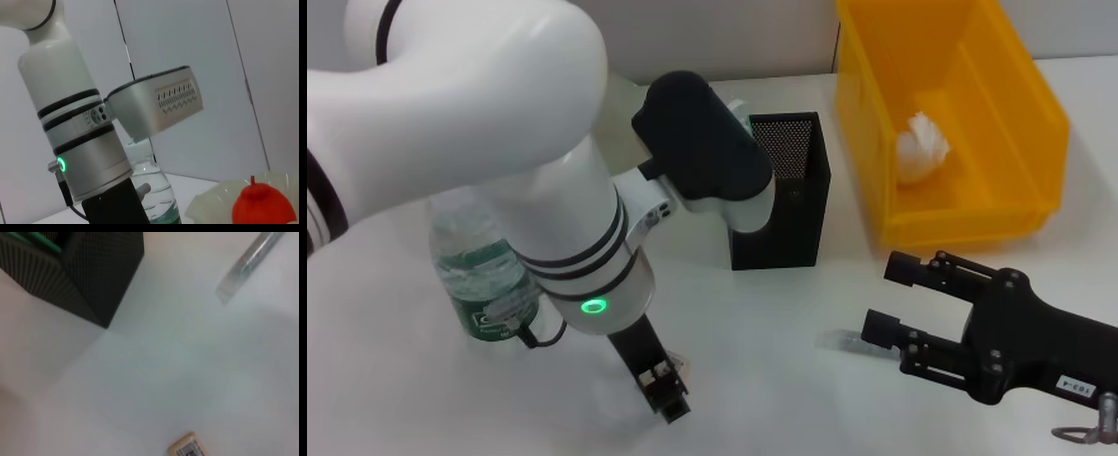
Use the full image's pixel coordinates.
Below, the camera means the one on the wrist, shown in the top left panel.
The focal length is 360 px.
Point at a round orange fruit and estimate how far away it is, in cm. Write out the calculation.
Position in the image: (262, 206)
Endpoints: (236, 201), (288, 201)
Size in pixels = 288 - 236 = 52 px
Actual size ≈ 6.9 cm
Distance = focal length · actual size / size in pixels = 360 · 6.9 / 52 = 47.8 cm
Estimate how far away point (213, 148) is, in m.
0.785
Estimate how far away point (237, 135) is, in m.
0.713
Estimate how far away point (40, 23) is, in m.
0.337
